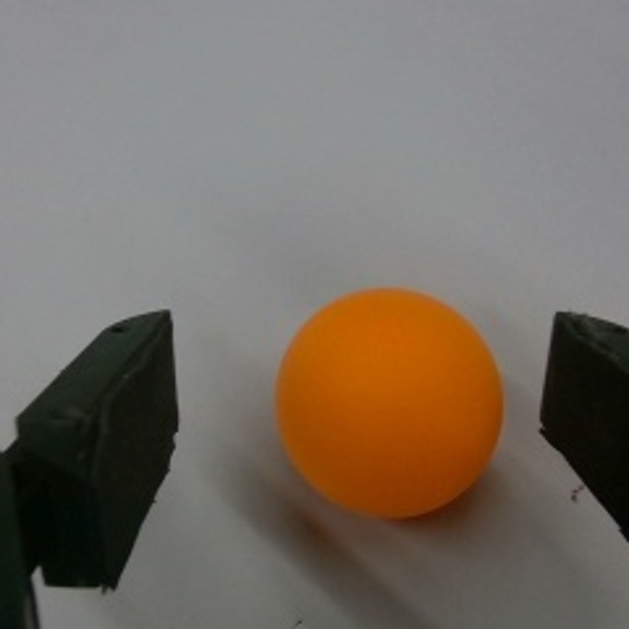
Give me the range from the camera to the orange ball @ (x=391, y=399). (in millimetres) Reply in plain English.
From the viewpoint of this photo, the orange ball @ (x=391, y=399) is 86 mm away.
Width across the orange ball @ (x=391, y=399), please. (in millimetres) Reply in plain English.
The real-world width of the orange ball @ (x=391, y=399) is close to 38 mm.
